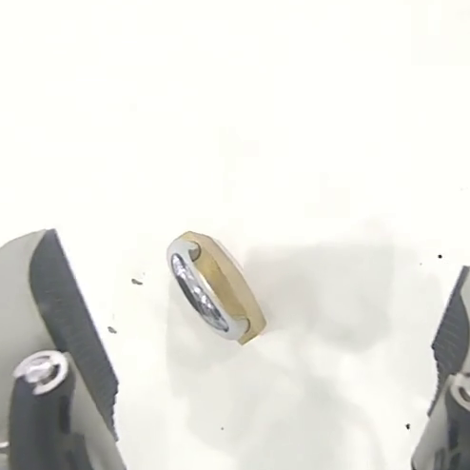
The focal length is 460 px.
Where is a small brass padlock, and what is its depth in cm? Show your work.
Location: (216, 285)
Edges: (181, 234), (249, 340)
Apparent size = √((249 − 181)² + (340 − 234)²) = 126 px
True size ≈ 4.5 cm
Distance = focal length × true size / apparent size = 460 × 4.5 / 126 = 16.4 cm
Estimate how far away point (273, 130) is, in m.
0.191
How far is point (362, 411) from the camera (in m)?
0.190
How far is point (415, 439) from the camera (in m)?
0.188
